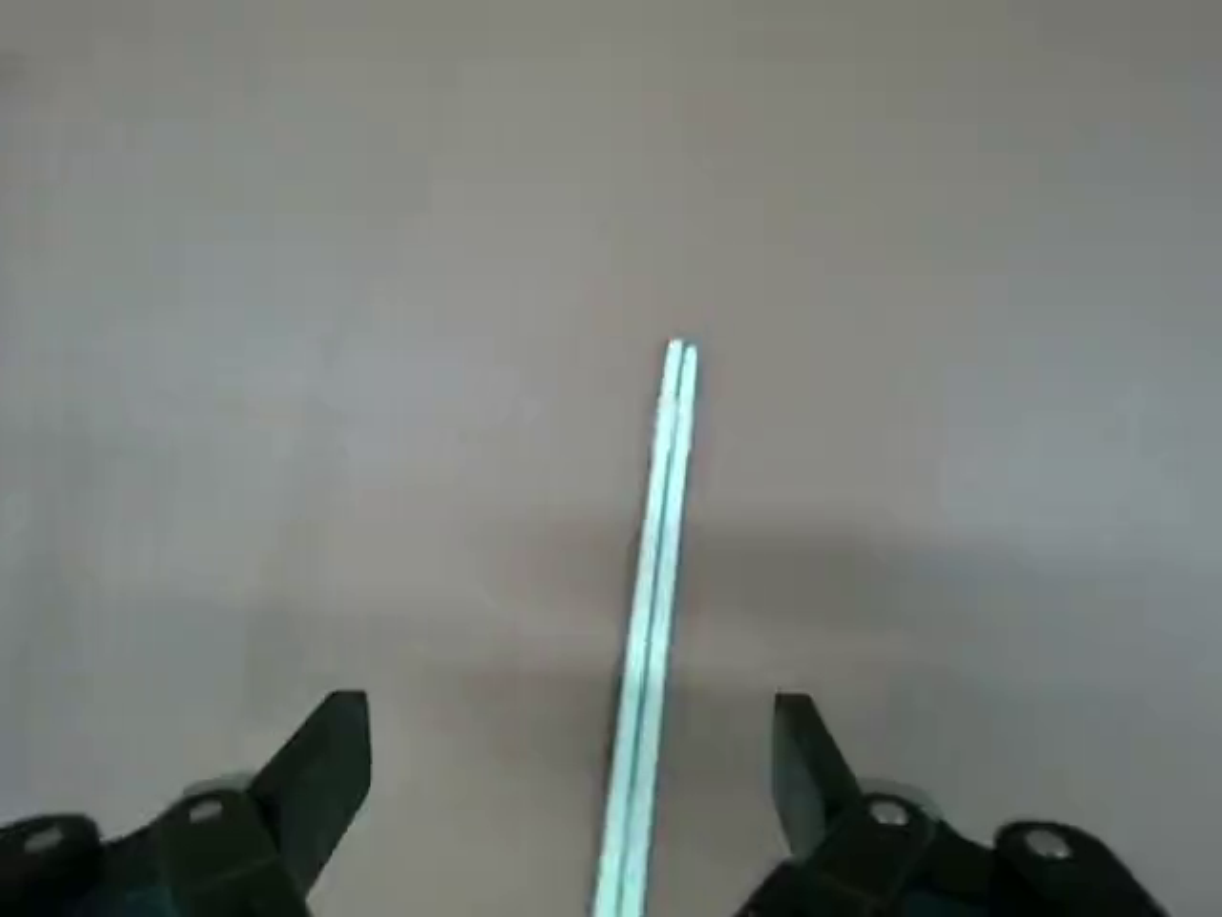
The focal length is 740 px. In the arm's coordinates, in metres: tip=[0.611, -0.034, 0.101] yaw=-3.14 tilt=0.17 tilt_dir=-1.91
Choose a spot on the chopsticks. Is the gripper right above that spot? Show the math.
Chopsticks: at (650, 614)
Spot straight below the gripper: (578, 625)
Offset right in the picture ~ 0.025 m
Offset up in the picture ~ 0.004 m
Picture right, in the arm's axes = (cos(yaw), sin(yaw)) = (cos(-3.14), sin(-3.14)) = (-1.000, -0.002)
Picture up, in the arm's axes = (-sin(yaw), cos(yaw)) = (0.002, -1.000)
Move = offset right * picture right + offset up * picture up = 0.025 * (-1.000, -0.002) + 0.004 * (0.002, -1.000) = (-0.025, -0.004) m
Goal = tip + move = (0.611, -0.034) + (-0.025, -0.004) = (0.586, -0.038) m
Distance to move = sqrt((-0.025)**2 + (-0.004)**2) = 0.025 m
Lined up (within 0.02 m)? 0.025 >= 0.02, so no
